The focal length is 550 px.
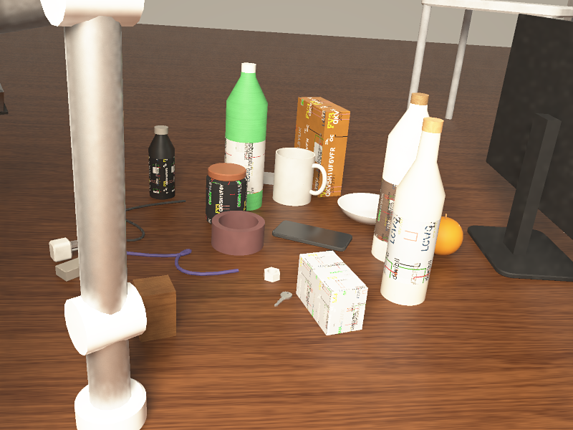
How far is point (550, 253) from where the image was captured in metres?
1.11

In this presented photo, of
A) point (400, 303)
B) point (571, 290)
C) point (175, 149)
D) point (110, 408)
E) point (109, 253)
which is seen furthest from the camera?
point (175, 149)

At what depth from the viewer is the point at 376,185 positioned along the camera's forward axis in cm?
144.4

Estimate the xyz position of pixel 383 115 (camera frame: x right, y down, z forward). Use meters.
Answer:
(0.390, -0.399, 2.232)

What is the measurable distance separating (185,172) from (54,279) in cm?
58.2

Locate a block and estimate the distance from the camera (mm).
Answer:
[68,269], 904 mm

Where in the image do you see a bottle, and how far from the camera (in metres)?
[415, 223], 0.855 metres

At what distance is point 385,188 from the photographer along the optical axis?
3.310 ft

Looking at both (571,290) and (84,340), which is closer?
(84,340)

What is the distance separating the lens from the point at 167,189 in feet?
4.10

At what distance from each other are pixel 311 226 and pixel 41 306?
54.0cm

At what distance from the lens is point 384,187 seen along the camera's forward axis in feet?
3.33

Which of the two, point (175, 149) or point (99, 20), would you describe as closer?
point (99, 20)

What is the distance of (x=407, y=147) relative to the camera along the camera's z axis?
0.96 metres

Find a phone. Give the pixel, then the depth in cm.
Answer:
[313,236], 111.4 cm

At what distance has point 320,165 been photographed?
4.119 ft

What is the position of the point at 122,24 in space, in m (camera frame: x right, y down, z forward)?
(-0.136, -0.159, 0.461)

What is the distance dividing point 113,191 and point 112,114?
72mm

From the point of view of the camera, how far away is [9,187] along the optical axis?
1256 mm

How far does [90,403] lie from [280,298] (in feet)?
1.19
